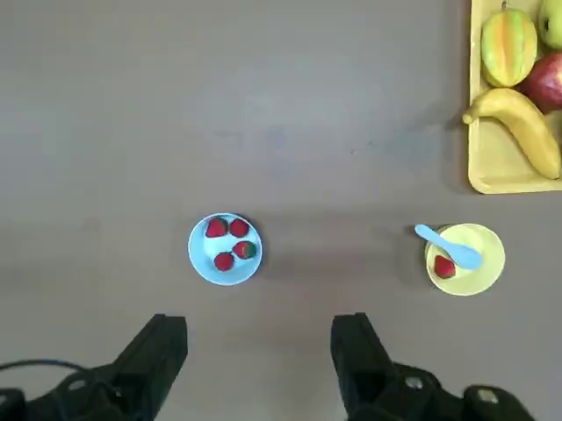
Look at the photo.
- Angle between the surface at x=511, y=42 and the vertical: 42 degrees
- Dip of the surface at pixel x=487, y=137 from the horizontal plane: 1 degree
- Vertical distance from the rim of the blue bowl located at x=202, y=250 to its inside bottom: 3 cm
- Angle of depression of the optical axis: 80 degrees
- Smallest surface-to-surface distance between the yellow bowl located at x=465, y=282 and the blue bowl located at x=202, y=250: 26 cm
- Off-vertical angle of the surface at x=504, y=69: 55 degrees
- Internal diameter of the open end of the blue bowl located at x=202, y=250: 11 cm
